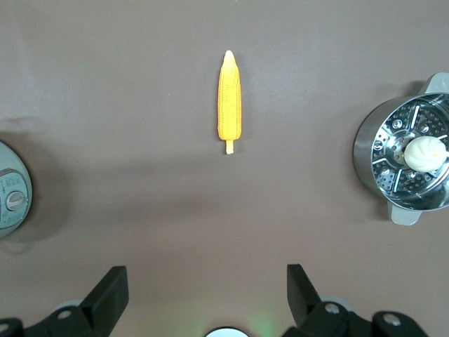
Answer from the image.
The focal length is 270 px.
<question>what correction lines the end effector up with the corn? horizontal and vertical
A. 2.2cm right and 16.8cm down B. 2.2cm left and 16.8cm up C. 2.2cm right and 16.8cm up D. 2.2cm left and 16.8cm down</question>
<answer>C</answer>
<question>What's the distance from my viewpoint to the corn?
A. 54.6cm B. 92.0cm C. 32.4cm D. 19.2cm</question>
<answer>A</answer>
